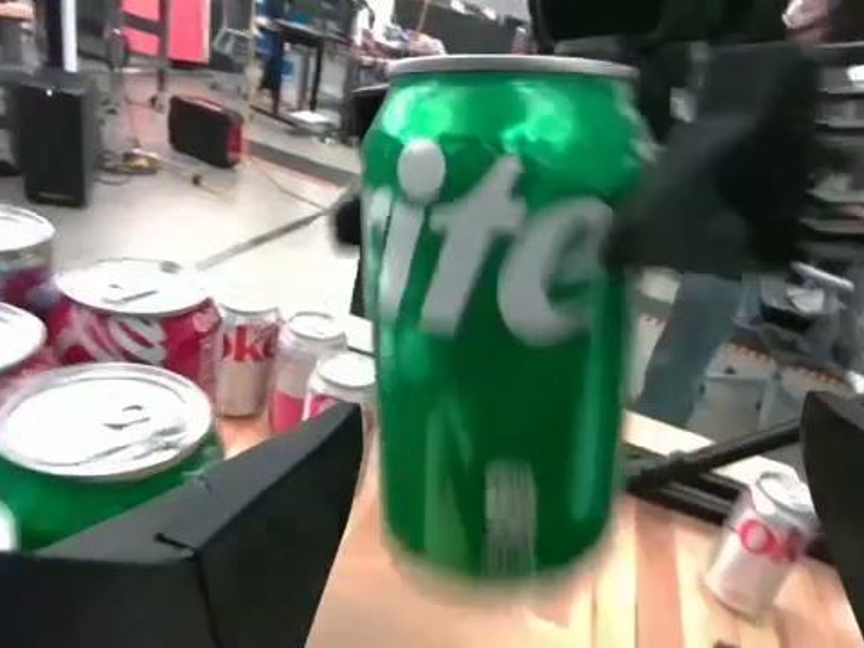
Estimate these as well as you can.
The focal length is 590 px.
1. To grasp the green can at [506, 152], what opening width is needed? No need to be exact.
57 mm
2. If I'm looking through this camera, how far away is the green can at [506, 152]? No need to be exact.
110 mm
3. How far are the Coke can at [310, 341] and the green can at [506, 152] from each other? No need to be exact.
454 mm
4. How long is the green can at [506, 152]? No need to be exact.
116 mm
